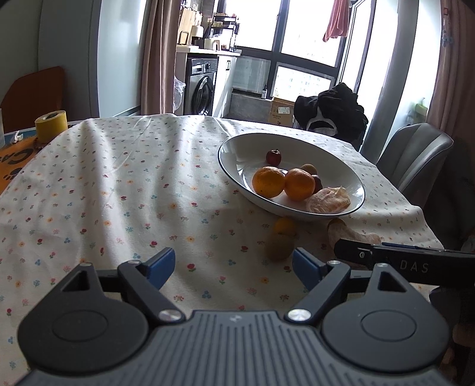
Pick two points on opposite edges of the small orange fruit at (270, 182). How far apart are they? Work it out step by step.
Physical span ~ 3.9 cm
Opposite edges: (252, 182), (284, 182)
Span in the image = 284 - 252 = 32 px
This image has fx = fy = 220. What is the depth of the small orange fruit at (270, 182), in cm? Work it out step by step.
Distance = focal length * physical span / span in the image = 220 * 3.9 / 32 = 26.8 cm
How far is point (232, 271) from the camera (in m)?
0.189
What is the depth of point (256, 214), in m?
0.252
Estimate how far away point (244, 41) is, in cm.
233.6
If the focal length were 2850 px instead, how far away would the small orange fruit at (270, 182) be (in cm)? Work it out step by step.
Distance = focal length * physical span / span in the image = 2850 * 3.9 / 32 = 347.3 cm
